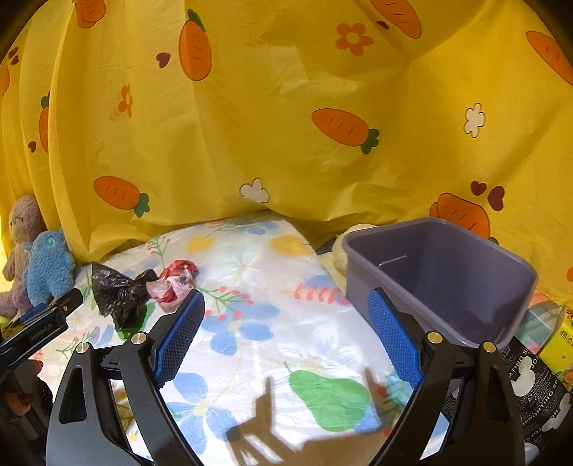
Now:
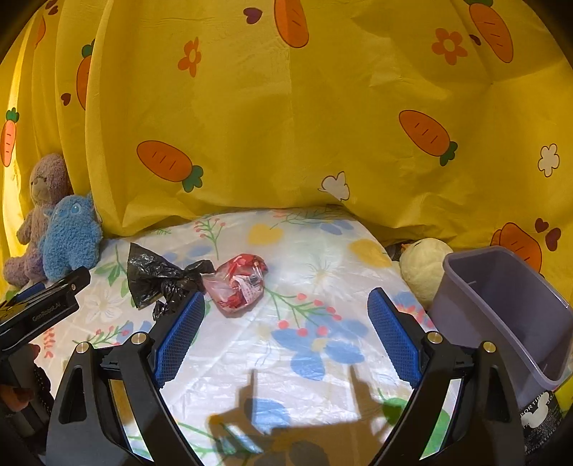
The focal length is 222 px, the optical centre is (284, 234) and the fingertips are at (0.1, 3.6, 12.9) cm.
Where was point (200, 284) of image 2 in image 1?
[145, 288]
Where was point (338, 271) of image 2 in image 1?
[257, 265]
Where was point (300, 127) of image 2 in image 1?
[211, 146]
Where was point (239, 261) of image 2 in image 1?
[172, 266]
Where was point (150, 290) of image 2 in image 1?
[111, 300]
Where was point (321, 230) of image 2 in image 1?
[246, 233]
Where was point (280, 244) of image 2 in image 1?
[211, 249]
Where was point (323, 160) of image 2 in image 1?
[237, 171]
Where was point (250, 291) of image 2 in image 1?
[179, 288]
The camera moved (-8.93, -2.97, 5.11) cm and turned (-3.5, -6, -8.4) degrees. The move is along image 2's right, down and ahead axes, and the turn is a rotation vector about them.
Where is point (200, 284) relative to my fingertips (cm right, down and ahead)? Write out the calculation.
In image 1: (145, 288)
Lens distortion: too large to triangulate
Estimated depth ≈ 29.1 cm
Right of the camera ≈ -11.9 cm
Down from the camera ≈ 7.0 cm
From the fingertips = (right, down, depth) − fingertips = (-11.9, 7.0, 29.1) − (0.1, 3.6, 12.9) = (-12.0, 3.4, 16.2) cm
Would the fingertips close on that exact spot? no
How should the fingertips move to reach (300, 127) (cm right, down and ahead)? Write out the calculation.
In image 1: (211, 146)
Lens distortion: too large to triangulate
Estimated depth ≈ 30.1 cm
Right of the camera ≈ 2.3 cm
Down from the camera ≈ -16.0 cm
From the fingertips = (right, down, depth) − fingertips = (2.3, -16.0, 30.1) − (0.1, 3.6, 12.9) = (2.2, -19.6, 17.2) cm
Would the fingertips close on that exact spot? no
